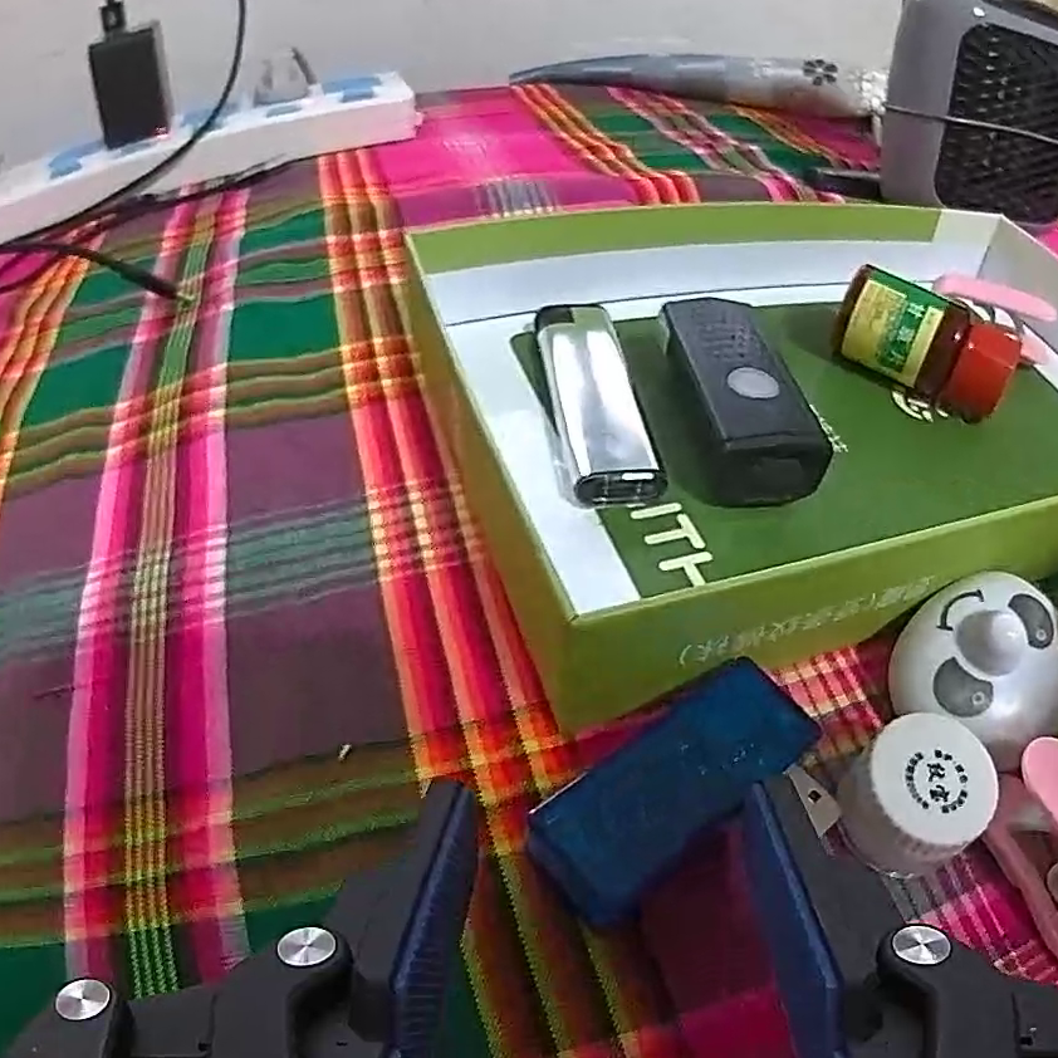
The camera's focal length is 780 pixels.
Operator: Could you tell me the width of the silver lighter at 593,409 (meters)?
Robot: My estimate is 0.02 m.
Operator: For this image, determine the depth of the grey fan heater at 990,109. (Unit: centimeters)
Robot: It's about 27 cm away.
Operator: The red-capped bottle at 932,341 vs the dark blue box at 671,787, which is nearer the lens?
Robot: The dark blue box sits closer.
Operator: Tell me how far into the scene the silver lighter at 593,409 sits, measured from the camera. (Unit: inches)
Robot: 7 in.
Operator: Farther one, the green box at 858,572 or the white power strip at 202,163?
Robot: That's the white power strip.
